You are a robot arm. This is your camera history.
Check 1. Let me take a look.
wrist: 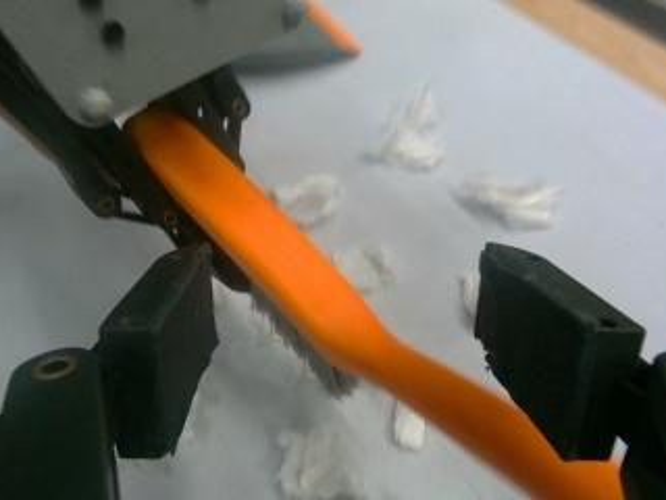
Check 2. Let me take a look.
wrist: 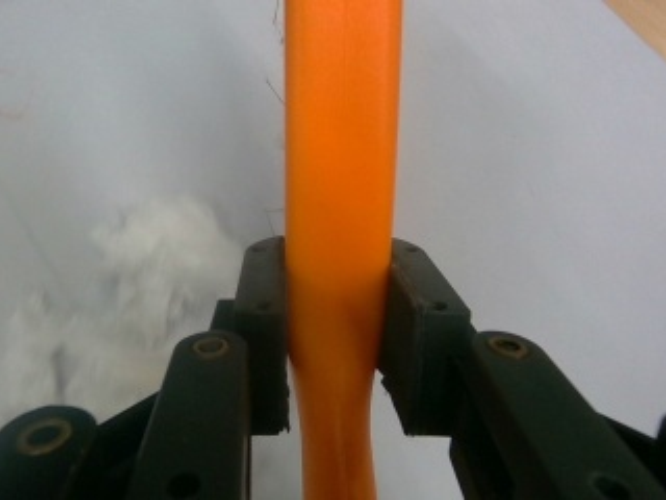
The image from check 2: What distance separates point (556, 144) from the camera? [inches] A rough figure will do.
Close to 9 inches.
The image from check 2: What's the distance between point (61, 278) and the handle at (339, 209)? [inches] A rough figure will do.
They're about 6 inches apart.
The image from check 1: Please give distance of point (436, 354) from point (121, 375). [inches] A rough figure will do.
My estimate is 8 inches.
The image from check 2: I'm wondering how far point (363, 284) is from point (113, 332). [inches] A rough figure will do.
Close to 6 inches.
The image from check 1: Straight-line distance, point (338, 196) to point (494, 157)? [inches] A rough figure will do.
Just about 5 inches.
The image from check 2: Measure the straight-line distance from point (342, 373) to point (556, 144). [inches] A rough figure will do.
7 inches or so.
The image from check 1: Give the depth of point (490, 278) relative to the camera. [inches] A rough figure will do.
About 4 inches from the camera.
